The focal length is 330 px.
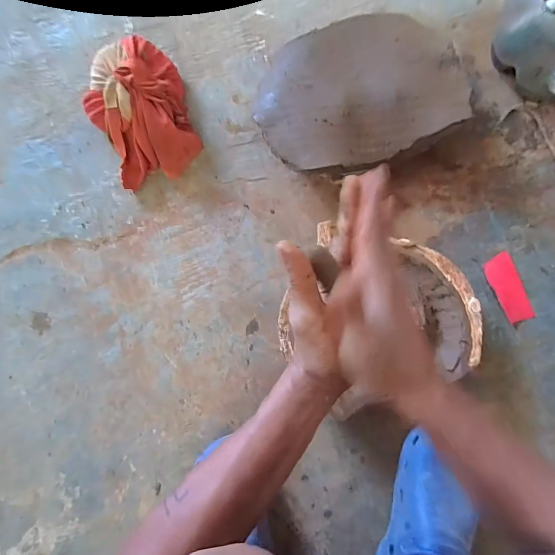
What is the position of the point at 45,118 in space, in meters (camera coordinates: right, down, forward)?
(-0.432, -0.296, 0.606)

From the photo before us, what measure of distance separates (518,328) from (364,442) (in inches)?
11.94

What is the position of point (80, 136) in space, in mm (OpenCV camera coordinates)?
(-363, -260, 601)

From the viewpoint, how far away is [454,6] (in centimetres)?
64.9

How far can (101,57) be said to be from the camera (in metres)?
0.548

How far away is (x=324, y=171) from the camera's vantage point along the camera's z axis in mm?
512

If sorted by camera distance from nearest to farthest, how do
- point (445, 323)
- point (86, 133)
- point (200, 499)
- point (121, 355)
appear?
point (200, 499), point (445, 323), point (121, 355), point (86, 133)

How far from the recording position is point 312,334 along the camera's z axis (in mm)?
248

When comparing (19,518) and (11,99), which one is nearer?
(19,518)

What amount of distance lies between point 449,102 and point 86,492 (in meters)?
0.830

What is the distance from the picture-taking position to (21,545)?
19.09 inches

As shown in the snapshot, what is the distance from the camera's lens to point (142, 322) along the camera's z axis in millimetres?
546

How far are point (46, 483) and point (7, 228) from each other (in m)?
0.427

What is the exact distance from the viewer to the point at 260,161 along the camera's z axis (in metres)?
0.589

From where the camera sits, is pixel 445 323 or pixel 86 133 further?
pixel 86 133

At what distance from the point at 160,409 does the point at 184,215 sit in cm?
33.0

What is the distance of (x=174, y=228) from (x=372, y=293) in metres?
0.434

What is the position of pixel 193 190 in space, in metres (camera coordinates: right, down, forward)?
(-0.152, -0.156, 0.587)

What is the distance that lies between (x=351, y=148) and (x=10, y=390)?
26.66 inches

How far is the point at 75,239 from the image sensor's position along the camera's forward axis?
574 mm

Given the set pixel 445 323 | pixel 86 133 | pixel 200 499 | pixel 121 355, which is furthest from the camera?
pixel 86 133

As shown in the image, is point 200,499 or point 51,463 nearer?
point 200,499

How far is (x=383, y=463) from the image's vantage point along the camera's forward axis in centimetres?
49.3
